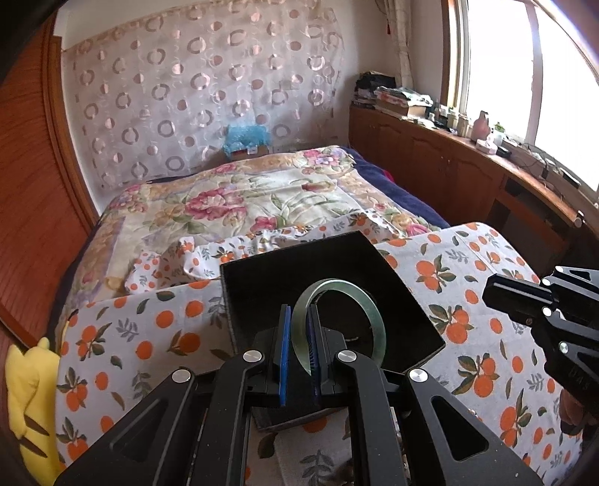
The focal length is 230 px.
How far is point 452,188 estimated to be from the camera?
112.9 cm

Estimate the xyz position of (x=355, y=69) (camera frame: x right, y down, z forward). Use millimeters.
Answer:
(504, -1654, 1514)

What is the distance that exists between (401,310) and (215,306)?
0.169 m

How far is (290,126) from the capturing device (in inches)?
68.22

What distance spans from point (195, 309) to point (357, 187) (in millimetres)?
926

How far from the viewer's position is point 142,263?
589 millimetres

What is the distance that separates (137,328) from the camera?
18.9cm

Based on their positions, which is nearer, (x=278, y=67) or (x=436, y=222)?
(x=436, y=222)

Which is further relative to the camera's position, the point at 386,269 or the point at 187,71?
the point at 187,71

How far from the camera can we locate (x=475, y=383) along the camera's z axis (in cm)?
14.0

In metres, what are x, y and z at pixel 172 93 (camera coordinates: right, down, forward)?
(-0.953, -1.211, 1.211)

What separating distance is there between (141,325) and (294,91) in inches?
76.59

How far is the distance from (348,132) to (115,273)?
2.109 metres

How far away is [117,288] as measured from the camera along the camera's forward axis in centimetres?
52.3

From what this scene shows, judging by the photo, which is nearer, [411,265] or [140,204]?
[411,265]

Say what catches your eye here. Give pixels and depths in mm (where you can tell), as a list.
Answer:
- yellow plush (30, 393)
- wooden cabinet (431, 161): 1209 mm
- pale green jade bangle (369, 305)
- floral quilt (243, 198): 922 mm
- open black box (262, 277): 190 mm

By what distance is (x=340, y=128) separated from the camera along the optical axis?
1866 millimetres

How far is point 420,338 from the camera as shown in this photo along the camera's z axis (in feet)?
0.456
